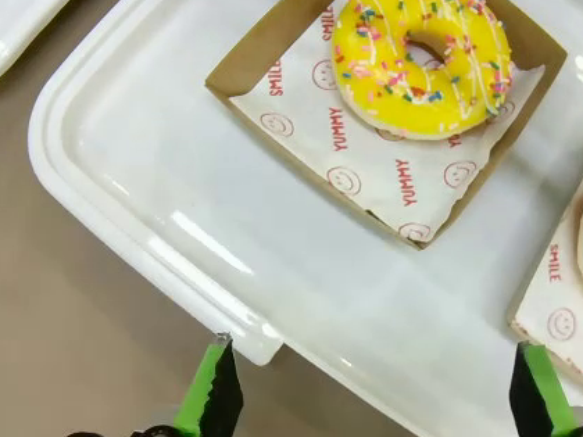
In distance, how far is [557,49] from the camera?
0.769 ft

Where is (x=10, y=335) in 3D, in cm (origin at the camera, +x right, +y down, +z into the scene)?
(-16.1, 6.5, 25.0)

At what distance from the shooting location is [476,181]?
0.23 m

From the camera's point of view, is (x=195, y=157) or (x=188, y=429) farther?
(x=195, y=157)

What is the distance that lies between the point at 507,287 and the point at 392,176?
0.279ft

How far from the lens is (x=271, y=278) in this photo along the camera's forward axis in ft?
0.81

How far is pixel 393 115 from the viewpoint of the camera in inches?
9.15

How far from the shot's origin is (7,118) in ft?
0.88

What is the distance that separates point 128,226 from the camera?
0.771ft

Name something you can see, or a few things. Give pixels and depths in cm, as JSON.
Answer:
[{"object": "yellow sprinkled donut", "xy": [424, 56], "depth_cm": 25.4}]

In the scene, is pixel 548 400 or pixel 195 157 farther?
pixel 195 157

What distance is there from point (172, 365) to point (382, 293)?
11.3 cm

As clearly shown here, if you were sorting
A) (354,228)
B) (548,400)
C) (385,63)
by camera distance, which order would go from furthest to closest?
1. (354,228)
2. (385,63)
3. (548,400)

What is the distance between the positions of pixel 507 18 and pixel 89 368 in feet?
0.96

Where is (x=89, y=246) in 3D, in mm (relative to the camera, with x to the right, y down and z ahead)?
(-109, 15, 257)

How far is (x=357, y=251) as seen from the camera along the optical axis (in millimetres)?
250

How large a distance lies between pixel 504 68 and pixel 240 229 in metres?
0.16

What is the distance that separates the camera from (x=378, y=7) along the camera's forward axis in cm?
23.4
